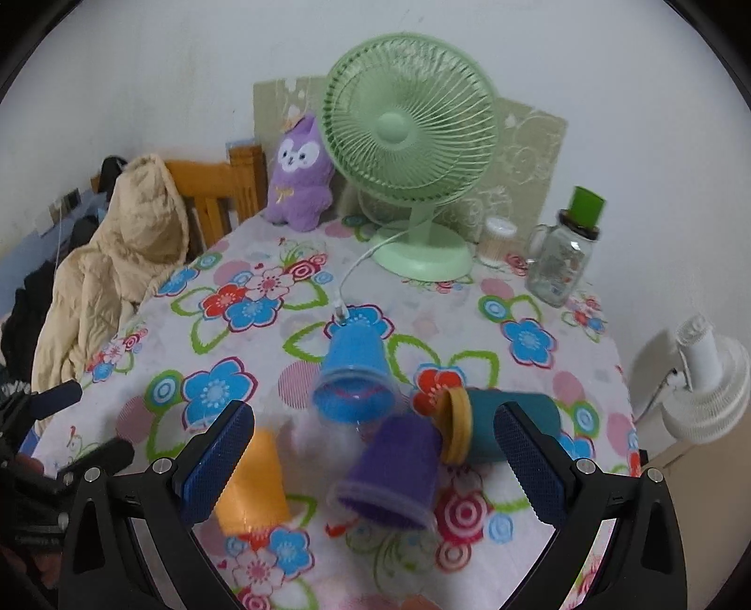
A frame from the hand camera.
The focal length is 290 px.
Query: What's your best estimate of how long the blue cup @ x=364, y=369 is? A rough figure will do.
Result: 9 centimeters
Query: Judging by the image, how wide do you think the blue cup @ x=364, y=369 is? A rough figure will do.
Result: 6 centimeters
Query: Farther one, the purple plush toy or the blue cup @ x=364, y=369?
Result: The purple plush toy
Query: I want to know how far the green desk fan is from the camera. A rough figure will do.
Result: 24 centimeters
